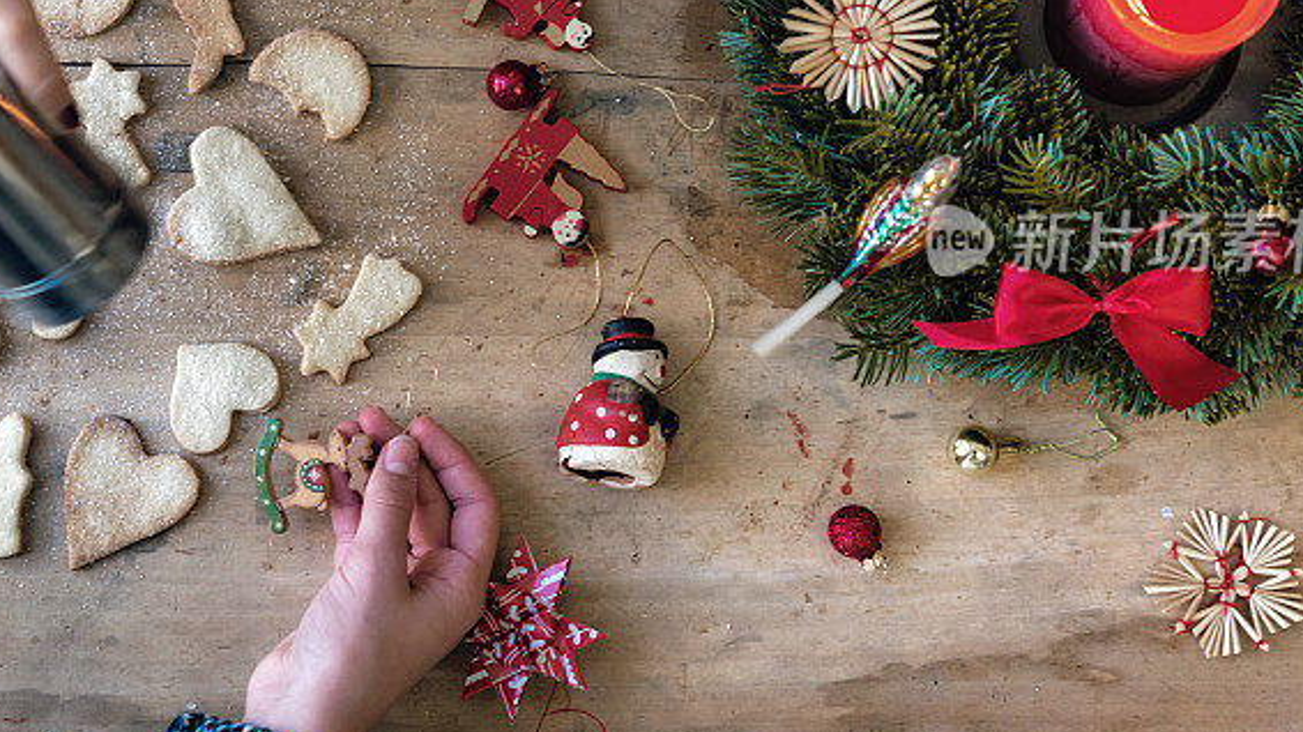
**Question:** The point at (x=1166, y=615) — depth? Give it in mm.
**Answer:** 659

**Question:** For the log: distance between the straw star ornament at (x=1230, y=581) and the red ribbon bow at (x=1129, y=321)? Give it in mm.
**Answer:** 158

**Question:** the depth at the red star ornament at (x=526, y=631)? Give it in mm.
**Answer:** 644

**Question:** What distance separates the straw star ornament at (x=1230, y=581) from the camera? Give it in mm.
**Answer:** 656

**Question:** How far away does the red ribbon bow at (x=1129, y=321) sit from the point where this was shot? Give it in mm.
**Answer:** 579

